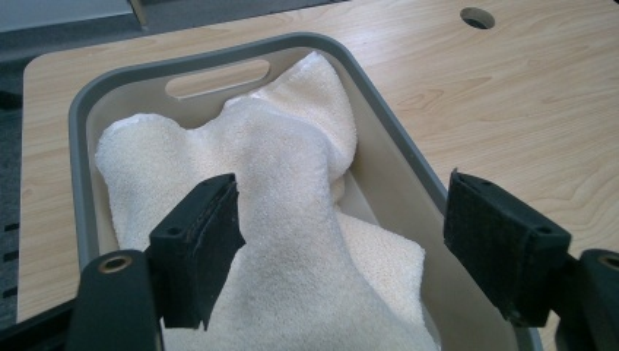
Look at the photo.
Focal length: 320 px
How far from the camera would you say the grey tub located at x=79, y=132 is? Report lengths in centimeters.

18.9 centimeters

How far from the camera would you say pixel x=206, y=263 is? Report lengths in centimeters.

7.4 centimeters

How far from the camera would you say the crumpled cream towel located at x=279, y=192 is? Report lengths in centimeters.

15.0 centimeters

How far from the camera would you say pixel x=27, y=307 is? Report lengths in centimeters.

21.8 centimeters

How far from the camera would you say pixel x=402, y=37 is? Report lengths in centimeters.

40.2 centimeters

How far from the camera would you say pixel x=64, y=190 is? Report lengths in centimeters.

26.2 centimeters

